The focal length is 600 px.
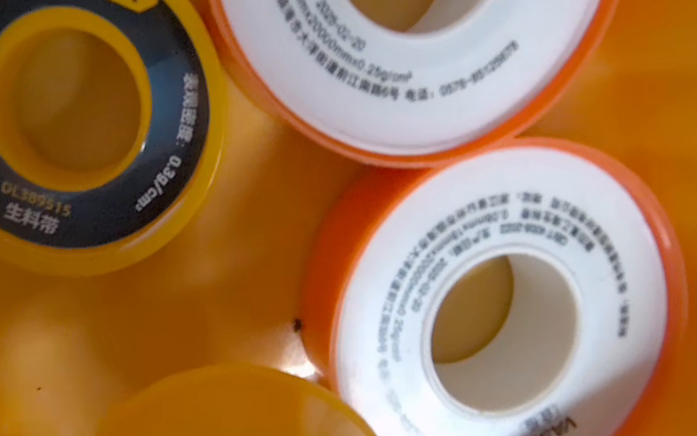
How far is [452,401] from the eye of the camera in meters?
0.125

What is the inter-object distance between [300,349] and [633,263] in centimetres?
6.7

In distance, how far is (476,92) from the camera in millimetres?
110

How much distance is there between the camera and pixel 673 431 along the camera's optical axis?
0.135m

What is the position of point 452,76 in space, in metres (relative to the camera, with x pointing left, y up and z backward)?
(-0.016, 0.023, -0.108)

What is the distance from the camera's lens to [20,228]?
94 mm

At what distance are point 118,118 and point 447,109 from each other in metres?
0.059

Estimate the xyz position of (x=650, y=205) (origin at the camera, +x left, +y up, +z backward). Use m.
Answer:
(-0.055, 0.002, -0.128)

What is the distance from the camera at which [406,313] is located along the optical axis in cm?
11.7

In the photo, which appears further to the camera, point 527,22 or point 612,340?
point 612,340

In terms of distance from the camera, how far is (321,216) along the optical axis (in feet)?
0.400

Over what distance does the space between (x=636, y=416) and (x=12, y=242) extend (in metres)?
0.127

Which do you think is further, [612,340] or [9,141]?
[612,340]

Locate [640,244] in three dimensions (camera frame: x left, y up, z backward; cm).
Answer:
(-5.4, -0.5, -12.9)

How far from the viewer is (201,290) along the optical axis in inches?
4.66

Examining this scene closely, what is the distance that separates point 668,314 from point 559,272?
26mm

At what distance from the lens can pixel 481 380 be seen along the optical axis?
0.135 meters

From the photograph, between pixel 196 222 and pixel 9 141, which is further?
pixel 196 222

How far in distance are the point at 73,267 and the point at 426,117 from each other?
0.216ft

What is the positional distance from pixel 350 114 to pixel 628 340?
7.4cm

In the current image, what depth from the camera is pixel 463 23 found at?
10.7 centimetres
